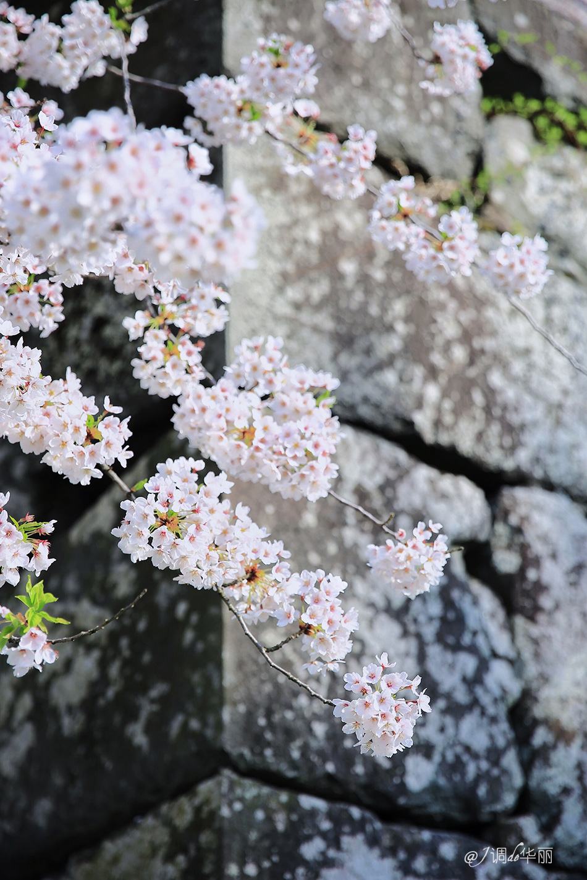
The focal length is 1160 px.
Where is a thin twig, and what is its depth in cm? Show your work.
Pixel: (266, 654)
Edges: (217, 587), (325, 705)
Size in the image = sqrt((325 - 217)^2 + (705 - 587)^2) = 160 px
Physical size ≈ 14.1 cm
Depth = focal length * physical size / size in the image = 1160 * 14.1 / 160 = 102.2 cm
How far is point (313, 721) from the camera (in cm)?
126.8
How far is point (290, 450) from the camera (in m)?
1.145
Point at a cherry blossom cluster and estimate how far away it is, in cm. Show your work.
Pixel: (233, 557)
Edges: (145, 490), (351, 643)
Size in the image = sqrt((351 - 145)^2 + (643 - 490)^2) = 257 px
Physical size ≈ 23.8 cm
Depth = focal length * physical size / size in the image = 1160 * 23.8 / 257 = 107.4 cm
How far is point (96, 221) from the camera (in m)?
0.804
